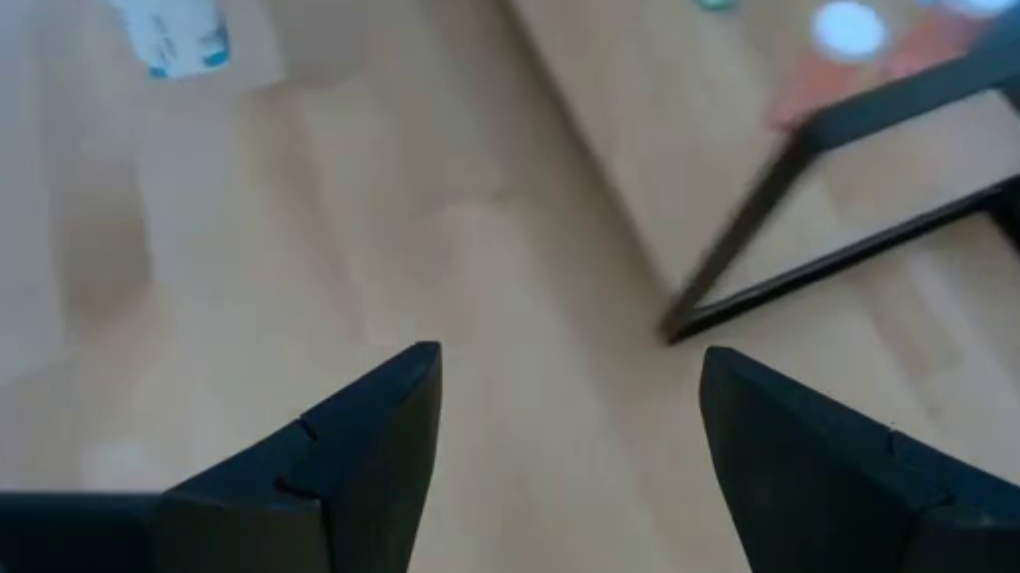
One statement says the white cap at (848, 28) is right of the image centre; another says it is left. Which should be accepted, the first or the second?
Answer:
The first.
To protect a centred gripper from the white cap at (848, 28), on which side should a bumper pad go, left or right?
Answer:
Right.
